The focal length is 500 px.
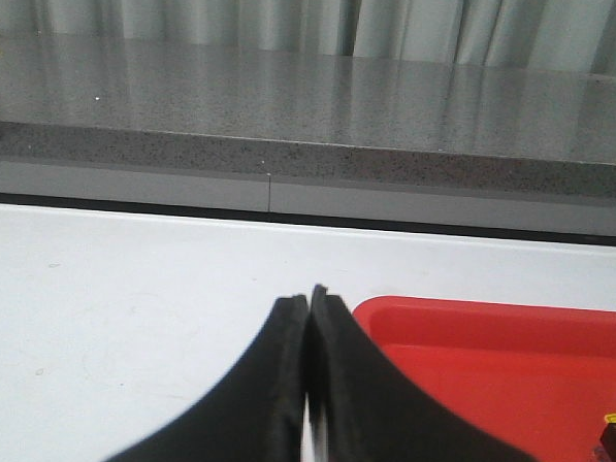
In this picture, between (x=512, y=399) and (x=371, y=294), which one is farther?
(x=371, y=294)

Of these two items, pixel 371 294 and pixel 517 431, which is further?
pixel 371 294

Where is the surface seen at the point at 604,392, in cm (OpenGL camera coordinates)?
(21.2, -11.5, -36.9)

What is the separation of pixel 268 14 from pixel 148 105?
52.7cm

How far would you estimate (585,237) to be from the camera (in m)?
0.571

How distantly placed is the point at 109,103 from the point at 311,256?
317 mm

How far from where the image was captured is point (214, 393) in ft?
0.258

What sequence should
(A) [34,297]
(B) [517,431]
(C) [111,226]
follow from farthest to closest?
(C) [111,226] > (A) [34,297] > (B) [517,431]

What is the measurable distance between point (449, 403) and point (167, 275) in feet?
0.864

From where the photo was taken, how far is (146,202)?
579 mm

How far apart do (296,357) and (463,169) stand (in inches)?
18.66

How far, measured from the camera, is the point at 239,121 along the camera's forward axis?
57.8 centimetres

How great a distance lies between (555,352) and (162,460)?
403 millimetres

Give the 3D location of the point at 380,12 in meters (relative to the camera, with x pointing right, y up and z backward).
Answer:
(0.149, 0.451, -1.035)

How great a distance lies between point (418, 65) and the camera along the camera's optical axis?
3.288 ft

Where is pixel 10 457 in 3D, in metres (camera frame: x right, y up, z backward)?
(-0.170, -0.129, -0.295)

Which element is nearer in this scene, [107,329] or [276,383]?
[276,383]

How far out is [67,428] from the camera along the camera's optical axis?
1.033ft

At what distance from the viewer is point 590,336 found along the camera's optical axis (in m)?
0.396

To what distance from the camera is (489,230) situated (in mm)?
579

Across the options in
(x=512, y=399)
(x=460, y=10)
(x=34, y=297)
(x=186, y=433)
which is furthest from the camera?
(x=460, y=10)

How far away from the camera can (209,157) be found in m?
0.536

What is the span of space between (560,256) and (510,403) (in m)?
0.246
